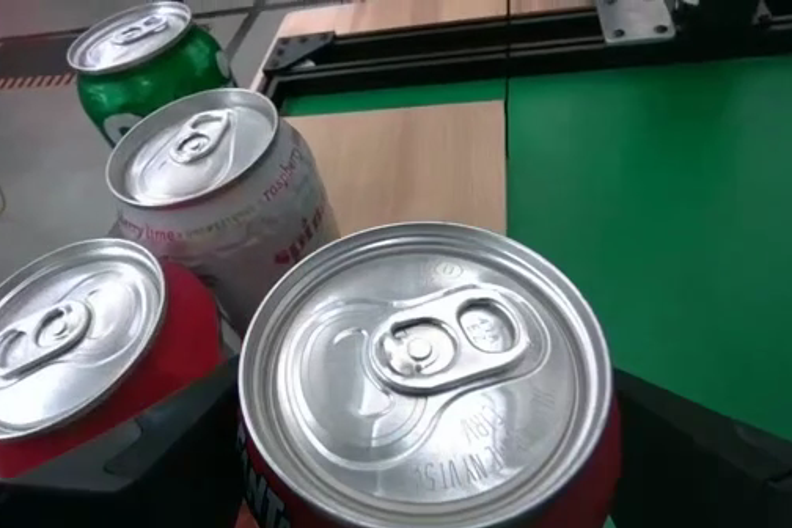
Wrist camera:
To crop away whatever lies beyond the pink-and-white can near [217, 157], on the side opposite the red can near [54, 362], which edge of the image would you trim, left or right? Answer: right
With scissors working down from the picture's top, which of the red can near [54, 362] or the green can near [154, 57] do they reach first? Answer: the green can
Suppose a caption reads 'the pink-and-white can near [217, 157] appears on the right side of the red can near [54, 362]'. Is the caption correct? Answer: yes
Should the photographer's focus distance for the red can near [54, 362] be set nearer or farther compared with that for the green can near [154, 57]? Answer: nearer
